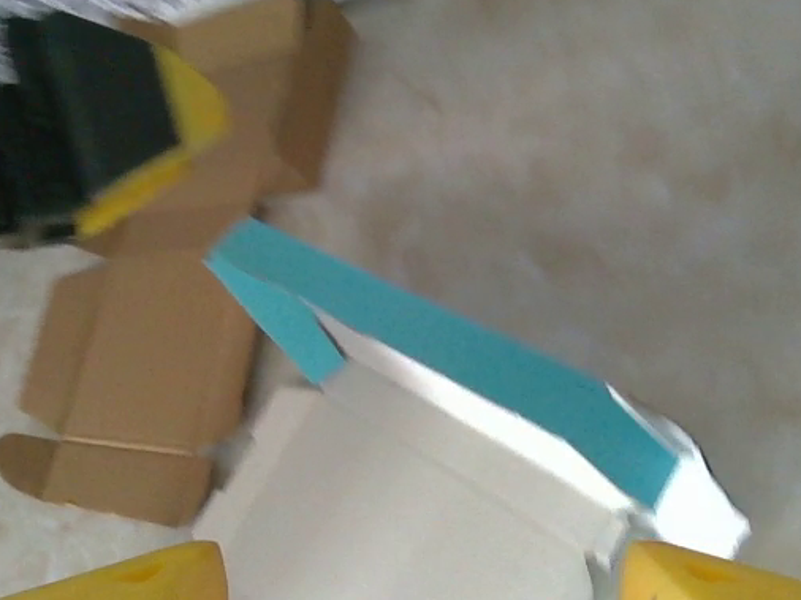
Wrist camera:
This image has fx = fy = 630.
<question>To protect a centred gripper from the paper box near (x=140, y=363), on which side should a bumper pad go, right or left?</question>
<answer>Left.</answer>
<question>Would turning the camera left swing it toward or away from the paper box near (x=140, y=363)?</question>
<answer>Toward.</answer>
